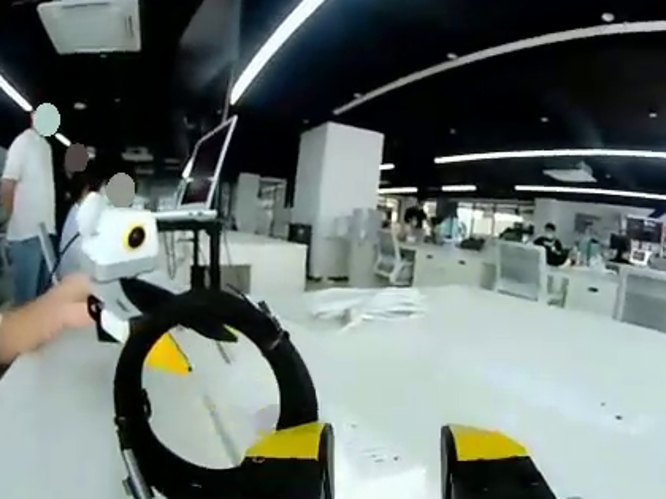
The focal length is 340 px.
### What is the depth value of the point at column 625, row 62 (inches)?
66.9in from the camera.

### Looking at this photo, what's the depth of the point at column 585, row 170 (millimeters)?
The depth is 4038mm.

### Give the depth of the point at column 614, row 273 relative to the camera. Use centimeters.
Estimated at 223.9cm.

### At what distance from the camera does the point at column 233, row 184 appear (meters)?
Somewhere near 5.628m.

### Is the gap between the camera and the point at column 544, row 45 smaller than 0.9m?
No.

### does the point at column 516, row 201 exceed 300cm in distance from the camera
Yes.

